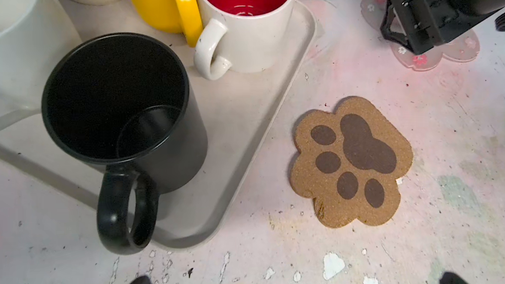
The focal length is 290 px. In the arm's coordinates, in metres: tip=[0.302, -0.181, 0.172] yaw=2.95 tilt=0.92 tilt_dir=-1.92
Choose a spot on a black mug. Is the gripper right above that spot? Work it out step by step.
Black mug: at (120, 107)
Spot straight below the gripper: (258, 265)
Offset right in the picture ≈ -0.119 m
Offset up in the picture ≈ 0.110 m
Picture right, in the arm's axes = (cos(yaw), sin(yaw)) = (cos(2.95), sin(2.95)) = (-0.982, 0.190)
Picture up, in the arm's axes = (-sin(yaw), cos(yaw)) = (-0.190, -0.982)
Move = offset right · picture right + offset up · picture up = -0.119 · (-0.982, 0.190) + 0.110 · (-0.190, -0.982) = (0.096, -0.131) m
New position = tip + move = (0.302, -0.181) + (0.096, -0.131) = (0.398, -0.312) m
Length of the move = √(0.096² + (-0.131)²) = 0.162 m
Lined up (within 0.02 m)? 0.162 ≥ 0.02, so no
